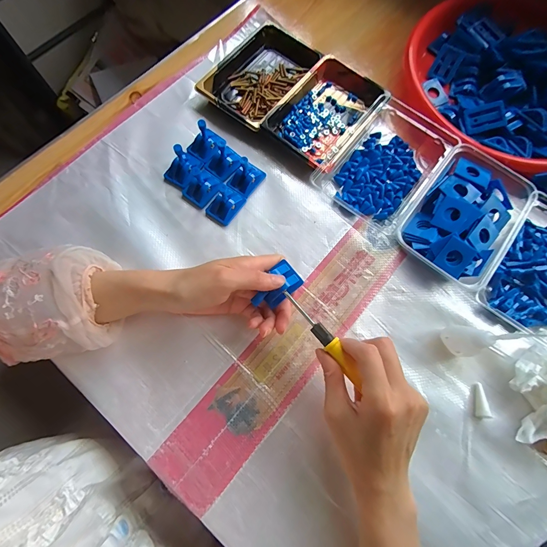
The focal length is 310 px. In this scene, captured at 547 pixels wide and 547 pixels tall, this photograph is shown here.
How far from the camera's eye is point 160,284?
0.293m

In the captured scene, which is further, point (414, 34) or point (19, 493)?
point (414, 34)

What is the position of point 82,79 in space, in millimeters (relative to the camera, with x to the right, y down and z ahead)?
(-602, -611, 972)

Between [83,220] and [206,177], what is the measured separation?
0.154 meters

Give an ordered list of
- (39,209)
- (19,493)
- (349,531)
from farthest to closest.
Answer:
(39,209) > (349,531) > (19,493)

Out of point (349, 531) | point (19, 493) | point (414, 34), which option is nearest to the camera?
point (19, 493)

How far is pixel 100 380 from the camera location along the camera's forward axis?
32.3 cm

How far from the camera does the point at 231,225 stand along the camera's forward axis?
1.265 ft

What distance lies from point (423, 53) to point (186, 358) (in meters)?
0.542

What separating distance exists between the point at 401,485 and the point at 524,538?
0.165 m

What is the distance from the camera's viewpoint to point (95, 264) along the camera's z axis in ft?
1.042

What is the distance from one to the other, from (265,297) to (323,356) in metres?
0.081

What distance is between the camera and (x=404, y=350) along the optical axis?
0.349 meters

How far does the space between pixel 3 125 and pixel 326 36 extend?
1.327m

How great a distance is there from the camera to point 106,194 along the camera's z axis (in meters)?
0.383

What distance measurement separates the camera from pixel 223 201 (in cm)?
37.5

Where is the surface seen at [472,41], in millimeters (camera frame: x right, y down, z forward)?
(297, -346, 461)

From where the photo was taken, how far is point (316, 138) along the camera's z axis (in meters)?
0.422

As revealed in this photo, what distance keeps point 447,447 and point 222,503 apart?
23.3cm

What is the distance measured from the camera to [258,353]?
341 mm

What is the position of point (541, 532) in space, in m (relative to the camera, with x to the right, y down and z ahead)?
(0.262, 0.254, 0.302)

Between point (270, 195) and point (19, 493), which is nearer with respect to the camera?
point (19, 493)

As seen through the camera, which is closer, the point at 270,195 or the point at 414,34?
the point at 270,195
